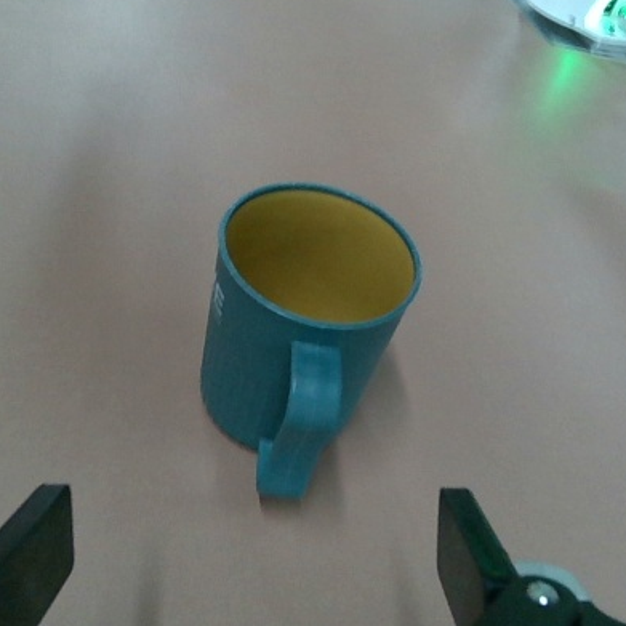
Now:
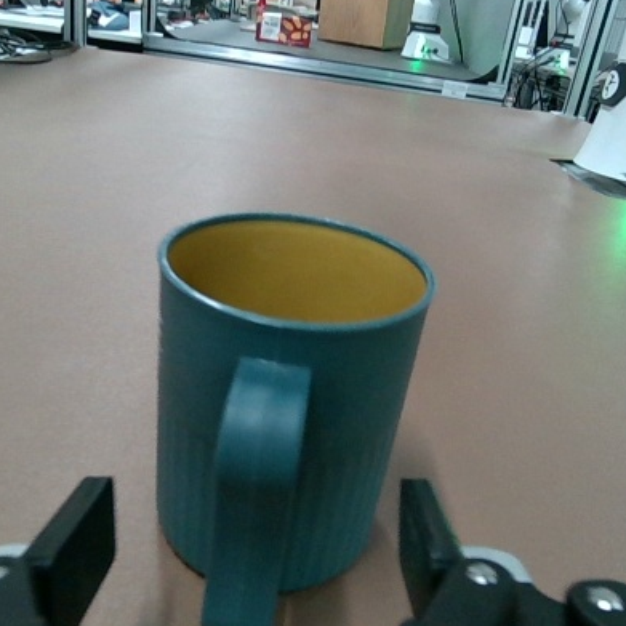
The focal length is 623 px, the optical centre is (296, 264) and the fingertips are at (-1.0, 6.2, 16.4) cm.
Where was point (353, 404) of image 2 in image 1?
[363, 361]
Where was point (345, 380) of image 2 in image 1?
[359, 346]
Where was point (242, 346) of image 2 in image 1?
[295, 333]
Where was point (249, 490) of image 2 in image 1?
[305, 433]
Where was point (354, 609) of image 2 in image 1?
[345, 472]
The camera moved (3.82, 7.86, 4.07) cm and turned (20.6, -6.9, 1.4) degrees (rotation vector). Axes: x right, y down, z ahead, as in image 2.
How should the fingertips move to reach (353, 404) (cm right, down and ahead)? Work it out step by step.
In image 1: (363, 361)
Lens distortion: small
Without the rotation = (363, 361) rotated by (-20.6, 6.9, -1.4) degrees = (462, 618)
Shift in y = 618 - 404 = 214 px
Pixels from centre = 618 - 264 = 354 px
Depth = (focal length * move down - pixels from centre * move ahead) / shift = (623 * 7.86 - 354 * 4.07) / 214 = (4896.78 - 1440.78) / 214 = 3456 / 214 = 16.1 cm
Right of the camera = (x - centre x) * depth / focal length = (353 - 296) * 16.1 / 623 = 1.5 cm
Down from the camera = (y - centre y) * depth / focal length = (404 - 264) * 16.1 / 623 = 3.6 cm
From the fingertips = (right, down, depth) - fingertips = (1.5, 3.6, 16.1) - (-1.0, 6.2, 16.4) = (2.5, -2.6, -0.3) cm
Is that point where the fingertips would close? no
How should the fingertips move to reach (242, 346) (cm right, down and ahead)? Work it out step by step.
In image 1: (295, 333)
Lens distortion: small
Without the rotation = (295, 333) rotated by (-20.6, 6.9, -1.4) degrees = (380, 581)
Shift in y = 581 - 346 = 235 px
Pixels from centre = 581 - 264 = 317 px
Depth = (focal length * move down - pixels from centre * move ahead) / shift = (623 * 7.86 - 317 * 4.07) / 235 = (4896.78 - 1290.19) / 235 = 3606.59 / 235 = 15.3 cm
Right of the camera = (x - centre x) * depth / focal length = (242 - 296) * 15.3 / 623 = -1.3 cm
Down from the camera = (y - centre y) * depth / focal length = (346 - 264) * 15.3 / 623 = 2.0 cm
From the fingertips = (right, down, depth) - fingertips = (-1.3, 2.0, 15.3) - (-1.0, 6.2, 16.4) = (-0.3, -4.2, -1.1) cm
Is that point where the fingertips would close? no
